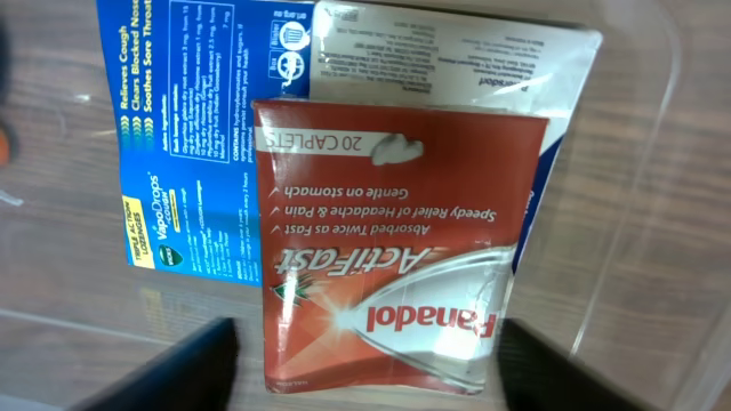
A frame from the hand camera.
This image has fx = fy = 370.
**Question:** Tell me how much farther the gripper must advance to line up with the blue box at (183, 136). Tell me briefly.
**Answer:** 6.3cm forward.

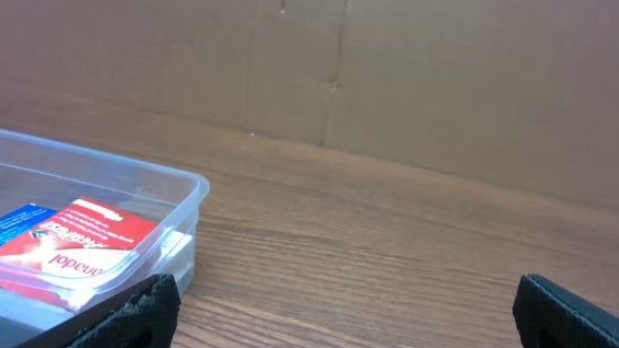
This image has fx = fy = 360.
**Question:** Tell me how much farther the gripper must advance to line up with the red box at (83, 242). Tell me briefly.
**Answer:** 12.9cm forward.

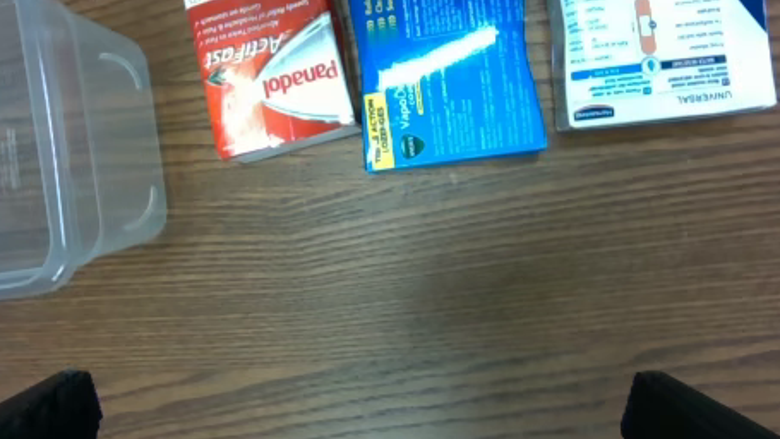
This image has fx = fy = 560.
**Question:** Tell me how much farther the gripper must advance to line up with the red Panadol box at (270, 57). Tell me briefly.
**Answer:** 19.6cm forward.

